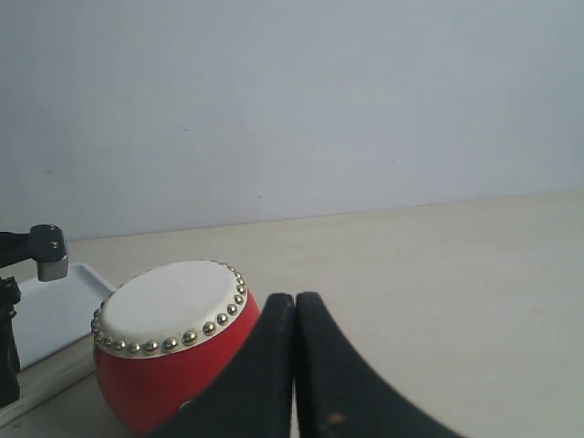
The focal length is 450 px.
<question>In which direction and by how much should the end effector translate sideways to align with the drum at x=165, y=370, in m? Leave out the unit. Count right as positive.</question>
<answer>-0.086</answer>
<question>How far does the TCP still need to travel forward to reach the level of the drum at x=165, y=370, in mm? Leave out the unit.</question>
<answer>152</answer>
